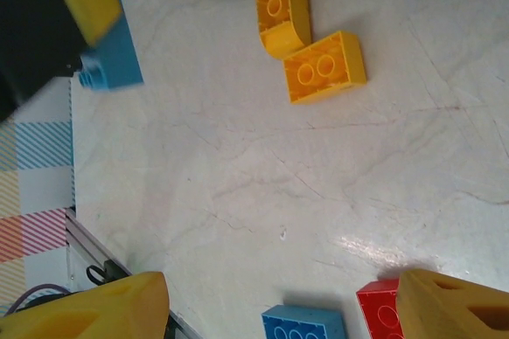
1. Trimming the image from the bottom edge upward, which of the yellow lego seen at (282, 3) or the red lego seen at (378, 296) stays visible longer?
the yellow lego
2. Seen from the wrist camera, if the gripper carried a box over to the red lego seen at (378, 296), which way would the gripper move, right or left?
right
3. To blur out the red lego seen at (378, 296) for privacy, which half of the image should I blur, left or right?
right
